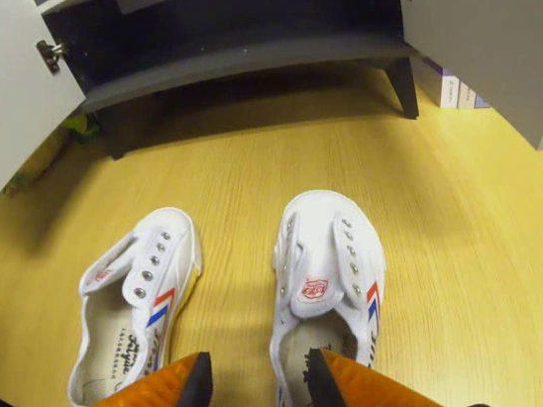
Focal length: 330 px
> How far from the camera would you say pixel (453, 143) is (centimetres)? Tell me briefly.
About 37.4cm.
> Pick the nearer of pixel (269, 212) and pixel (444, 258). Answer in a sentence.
That's pixel (444, 258).
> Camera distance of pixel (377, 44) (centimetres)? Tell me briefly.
Maybe 34.3cm.
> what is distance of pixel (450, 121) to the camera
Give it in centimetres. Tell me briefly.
About 41.0cm.
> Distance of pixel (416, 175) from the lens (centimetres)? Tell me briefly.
34.4cm, roughly.
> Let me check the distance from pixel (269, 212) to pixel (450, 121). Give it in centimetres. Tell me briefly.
Close to 31.8cm.
